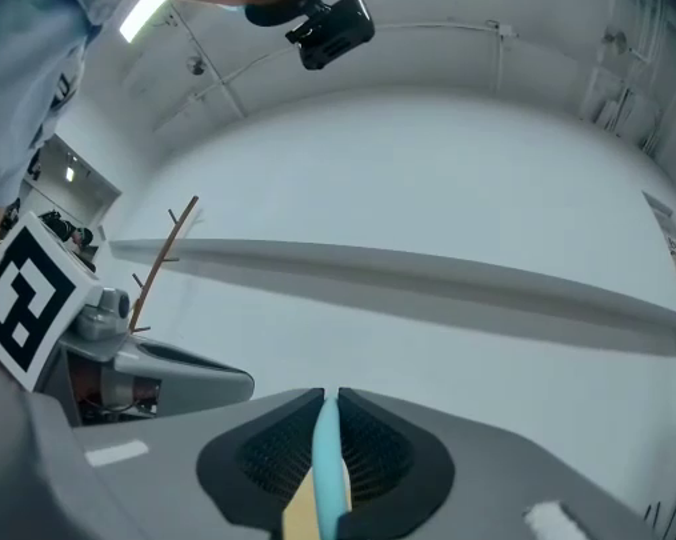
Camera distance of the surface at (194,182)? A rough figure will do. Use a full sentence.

Measured from the camera, the surface at (194,182) is 1299 mm away.

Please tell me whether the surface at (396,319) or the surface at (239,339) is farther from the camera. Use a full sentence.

In this photo, of the surface at (396,319) and the surface at (239,339), the more distant one is the surface at (239,339).

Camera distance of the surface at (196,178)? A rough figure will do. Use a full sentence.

The picture puts the surface at (196,178) at a depth of 1324 mm.

